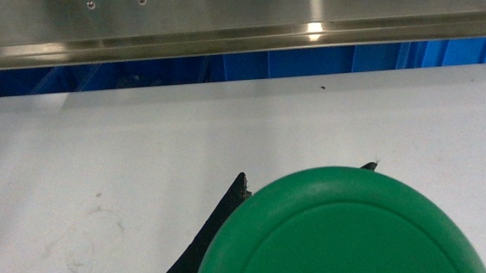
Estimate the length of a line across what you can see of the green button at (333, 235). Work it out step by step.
Actual size ≈ 5.6 cm
Endpoints: (215, 235), (464, 235)
Apparent size = 464 - 215 = 249 px
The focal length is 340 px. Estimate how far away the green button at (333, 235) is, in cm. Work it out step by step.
Depth = focal length · actual size / apparent size = 340 · 5.6 / 249 = 7.6 cm
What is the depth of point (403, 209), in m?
0.08
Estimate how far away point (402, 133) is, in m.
0.41
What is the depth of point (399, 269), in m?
0.07
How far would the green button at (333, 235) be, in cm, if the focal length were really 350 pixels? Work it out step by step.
Depth = focal length · actual size / apparent size = 350 · 5.6 / 249 = 7.9 cm
